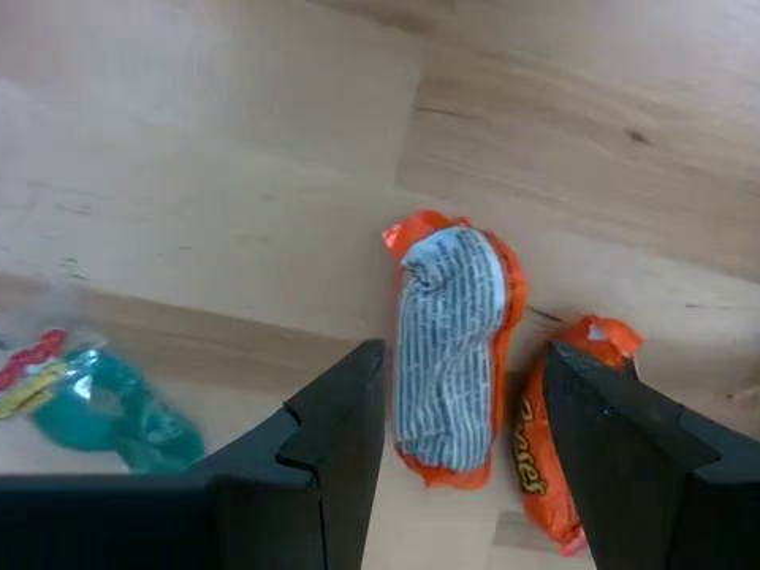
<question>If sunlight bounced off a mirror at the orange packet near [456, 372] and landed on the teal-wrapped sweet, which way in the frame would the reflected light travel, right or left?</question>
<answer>Left.</answer>
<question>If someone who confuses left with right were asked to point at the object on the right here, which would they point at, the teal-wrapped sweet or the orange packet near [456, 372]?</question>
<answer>The teal-wrapped sweet.</answer>
